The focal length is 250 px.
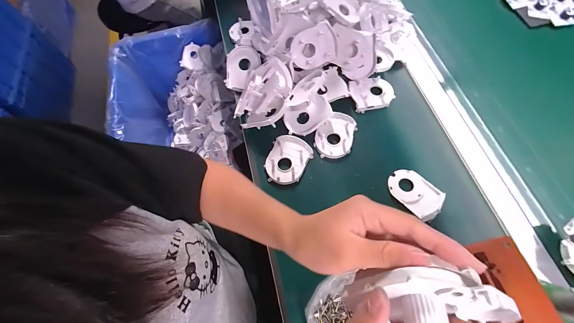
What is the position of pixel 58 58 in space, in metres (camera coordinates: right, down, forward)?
(-1.059, -0.477, 1.173)

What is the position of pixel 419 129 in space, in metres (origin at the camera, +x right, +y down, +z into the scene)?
(0.268, -0.065, 0.512)

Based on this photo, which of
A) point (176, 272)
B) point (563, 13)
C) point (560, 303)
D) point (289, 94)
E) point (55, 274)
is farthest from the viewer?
point (563, 13)

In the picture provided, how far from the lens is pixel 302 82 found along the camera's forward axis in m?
0.460

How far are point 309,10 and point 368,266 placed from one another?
0.444 m

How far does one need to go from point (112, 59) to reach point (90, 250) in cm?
72.0

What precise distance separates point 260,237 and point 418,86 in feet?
1.524

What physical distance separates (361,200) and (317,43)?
1.107ft

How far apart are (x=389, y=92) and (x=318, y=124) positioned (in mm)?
158

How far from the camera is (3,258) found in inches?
5.48

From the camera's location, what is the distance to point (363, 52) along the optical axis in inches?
17.74

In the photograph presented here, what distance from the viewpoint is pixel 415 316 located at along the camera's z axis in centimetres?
16.7

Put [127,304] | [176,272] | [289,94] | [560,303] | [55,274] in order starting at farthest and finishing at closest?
[289,94], [560,303], [176,272], [127,304], [55,274]

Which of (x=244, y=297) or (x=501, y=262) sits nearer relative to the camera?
(x=501, y=262)

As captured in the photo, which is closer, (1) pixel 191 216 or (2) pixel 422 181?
(1) pixel 191 216

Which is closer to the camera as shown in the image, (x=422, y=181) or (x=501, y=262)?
(x=501, y=262)

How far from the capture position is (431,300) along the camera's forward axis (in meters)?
0.169

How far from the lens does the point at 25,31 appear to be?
1.044m

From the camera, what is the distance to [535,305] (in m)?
0.280

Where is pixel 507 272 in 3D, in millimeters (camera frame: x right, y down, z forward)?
(256, 129, 295)

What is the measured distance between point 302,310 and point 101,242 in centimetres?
25.8

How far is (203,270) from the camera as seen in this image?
284 mm

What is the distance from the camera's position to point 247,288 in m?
0.406
